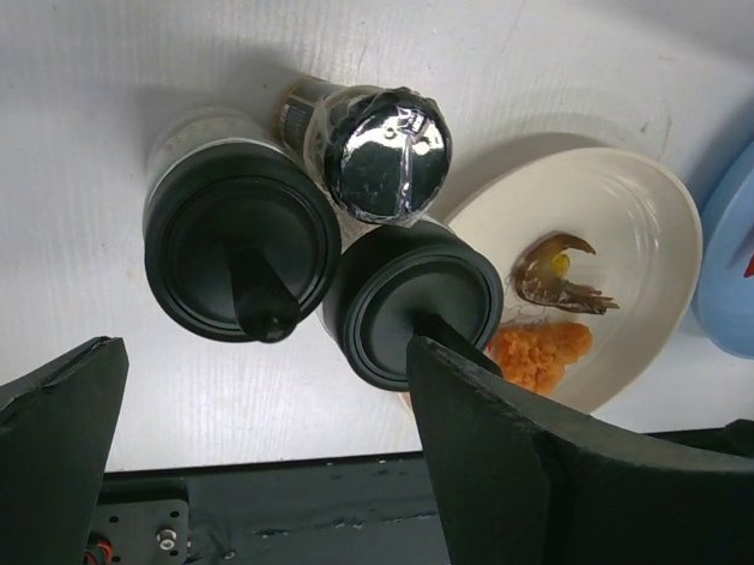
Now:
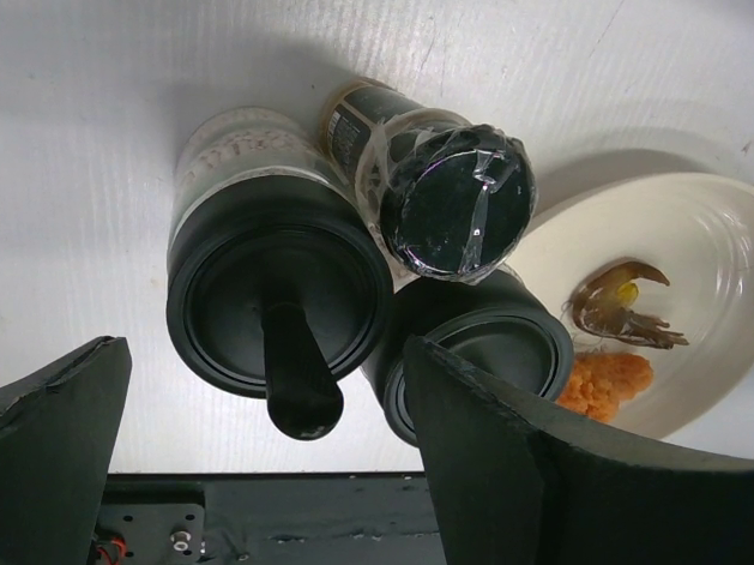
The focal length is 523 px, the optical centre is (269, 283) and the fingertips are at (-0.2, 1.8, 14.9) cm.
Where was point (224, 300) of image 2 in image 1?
[194, 251]
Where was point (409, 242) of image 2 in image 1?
[350, 190]
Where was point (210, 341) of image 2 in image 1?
[186, 291]
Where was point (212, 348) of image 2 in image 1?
[189, 298]
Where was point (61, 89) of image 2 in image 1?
[38, 94]
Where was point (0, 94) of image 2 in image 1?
out of view
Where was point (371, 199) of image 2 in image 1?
[316, 162]
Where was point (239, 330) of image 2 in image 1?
[209, 277]
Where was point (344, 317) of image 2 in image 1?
[301, 260]
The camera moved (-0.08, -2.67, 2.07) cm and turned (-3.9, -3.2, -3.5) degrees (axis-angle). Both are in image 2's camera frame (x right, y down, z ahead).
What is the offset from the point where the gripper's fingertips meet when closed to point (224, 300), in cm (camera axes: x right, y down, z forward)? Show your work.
Same point in image 1: (194, 251)
Lens distortion: small
Corrected for the turn = (194, 251) rotated by (3.9, 3.2, 3.5) degrees = (226, 212)
Shift in y = 212 - 300 = -88 px
Pixels from centre = 212 - 283 = -71 px
Depth = (focal length * move down - pixels from centre * move ahead) / shift = (523 * (-2.67) - (-71) * 2.07) / (-88) = (-1396.41 - (-146.97)) / (-88) = -1249.44 / (-88) = 14.2 cm
Right of the camera = (x - centre x) * depth / focal length = (224 - 269) * 14.2 / 523 = -1.2 cm
Down from the camera = (y - centre y) * depth / focal length = (300 - 283) * 14.2 / 523 = 0.5 cm
Offset = (right, down, depth) - fingertips = (-1.2, 0.5, 14.2) - (-0.2, 1.8, 14.9) = (-1.0, -1.3, -0.7) cm
Between the fingers? maybe
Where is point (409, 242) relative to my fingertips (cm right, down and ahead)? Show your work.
Same point in image 1: (350, 190)
Lens distortion: small
Corrected for the turn = (350, 190) rotated by (3.9, 3.2, 3.5) degrees = (388, 158)
Shift in y = 158 - 242 = -84 px
Pixels from centre = 158 - 283 = -125 px
Depth = (focal length * move down - pixels from centre * move ahead) / shift = (523 * (-2.67) - (-125) * 2.07) / (-84) = (-1396.41 - (-258.75)) / (-84) = -1137.66 / (-84) = 13.5 cm
Right of the camera = (x - centre x) * depth / focal length = (409 - 269) * 13.5 / 523 = 3.6 cm
Down from the camera = (y - centre y) * depth / focal length = (242 - 283) * 13.5 / 523 = -1.1 cm
Offset = (right, down, depth) - fingertips = (3.6, -1.1, 13.5) - (-0.2, 1.8, 14.9) = (3.8, -2.9, -1.4) cm
Between the fingers? no
